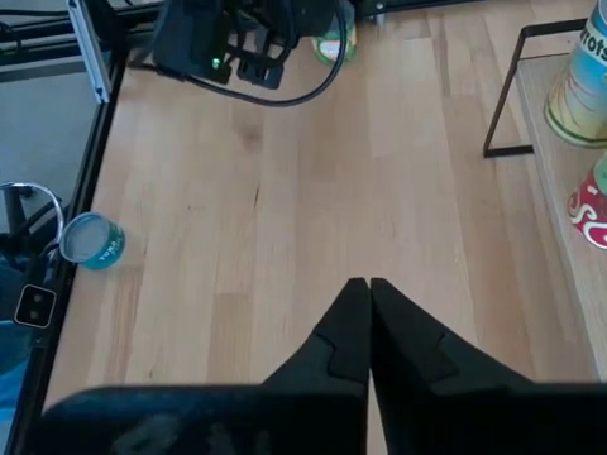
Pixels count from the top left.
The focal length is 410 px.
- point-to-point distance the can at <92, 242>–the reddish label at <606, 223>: 52cm
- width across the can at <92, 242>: 7cm
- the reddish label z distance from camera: 26cm
